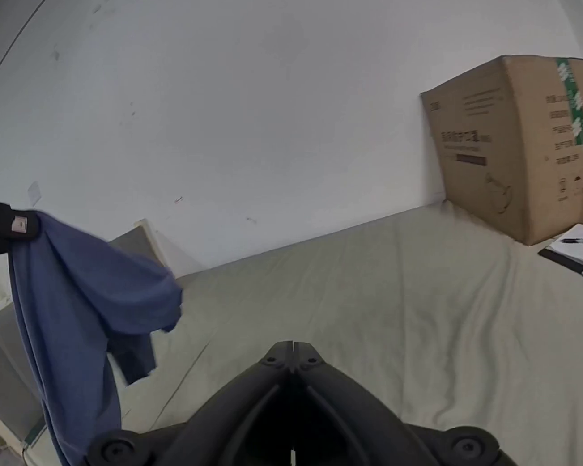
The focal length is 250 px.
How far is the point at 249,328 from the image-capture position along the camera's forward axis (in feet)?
2.127

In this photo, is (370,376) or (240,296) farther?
(240,296)

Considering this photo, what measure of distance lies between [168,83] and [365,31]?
0.959m

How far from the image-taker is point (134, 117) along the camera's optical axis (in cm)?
111.0

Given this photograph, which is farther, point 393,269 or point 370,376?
point 393,269

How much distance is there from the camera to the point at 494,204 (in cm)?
64.8

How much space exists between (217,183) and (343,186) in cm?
59.5

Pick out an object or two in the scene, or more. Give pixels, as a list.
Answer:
- cardboard box (520, 145)

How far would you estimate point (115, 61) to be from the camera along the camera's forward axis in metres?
1.009

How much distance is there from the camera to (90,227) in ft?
4.467

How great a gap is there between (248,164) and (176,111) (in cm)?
47.0

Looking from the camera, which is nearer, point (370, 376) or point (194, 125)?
point (370, 376)

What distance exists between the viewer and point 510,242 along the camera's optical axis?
54.4 cm

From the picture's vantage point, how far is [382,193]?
3.616ft

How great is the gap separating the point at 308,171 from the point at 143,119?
2.981ft

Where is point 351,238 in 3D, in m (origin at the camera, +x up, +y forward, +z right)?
(-0.020, 1.012, 0.242)

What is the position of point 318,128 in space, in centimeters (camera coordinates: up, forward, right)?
(45.4, 104.6, 11.9)

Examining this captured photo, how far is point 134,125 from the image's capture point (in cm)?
112.4
